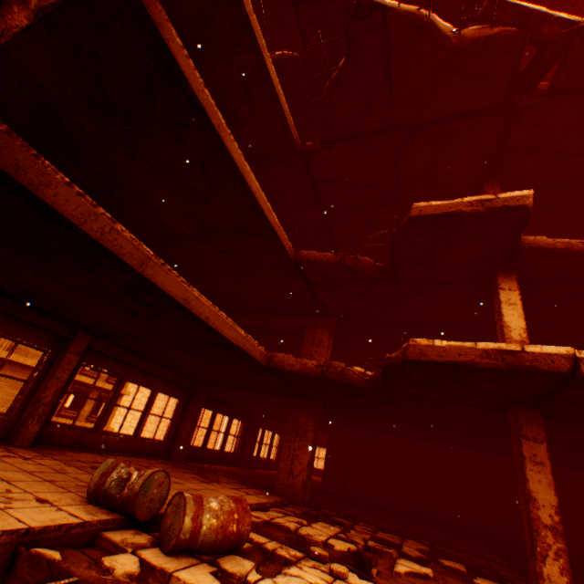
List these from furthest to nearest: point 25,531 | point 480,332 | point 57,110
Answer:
point 480,332 → point 57,110 → point 25,531

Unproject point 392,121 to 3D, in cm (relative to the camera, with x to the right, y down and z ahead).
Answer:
(252, -425, 730)

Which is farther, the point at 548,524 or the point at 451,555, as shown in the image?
the point at 451,555

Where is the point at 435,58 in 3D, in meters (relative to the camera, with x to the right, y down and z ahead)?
(2.97, -4.81, 6.03)

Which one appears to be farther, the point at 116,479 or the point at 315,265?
the point at 315,265

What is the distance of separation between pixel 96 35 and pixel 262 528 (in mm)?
8234

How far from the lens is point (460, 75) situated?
619 cm

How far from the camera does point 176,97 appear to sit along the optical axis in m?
4.75

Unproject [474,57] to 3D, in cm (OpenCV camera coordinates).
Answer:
(368, -472, 587)

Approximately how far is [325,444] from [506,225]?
69.6ft

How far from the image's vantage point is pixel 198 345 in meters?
6.32

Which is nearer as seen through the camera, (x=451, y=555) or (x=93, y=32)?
(x=93, y=32)

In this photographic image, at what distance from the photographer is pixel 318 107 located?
33.6 feet

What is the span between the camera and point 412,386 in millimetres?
5762

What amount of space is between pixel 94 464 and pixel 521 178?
12.4m

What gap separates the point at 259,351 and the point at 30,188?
472 cm

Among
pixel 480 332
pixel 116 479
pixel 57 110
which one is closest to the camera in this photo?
pixel 116 479

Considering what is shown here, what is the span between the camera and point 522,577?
561 cm

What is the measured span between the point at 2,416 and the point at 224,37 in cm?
950

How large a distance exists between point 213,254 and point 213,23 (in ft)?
17.3

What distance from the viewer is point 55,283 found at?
15.7 feet

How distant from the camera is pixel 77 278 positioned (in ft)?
14.4

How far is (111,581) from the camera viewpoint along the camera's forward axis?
2525 millimetres
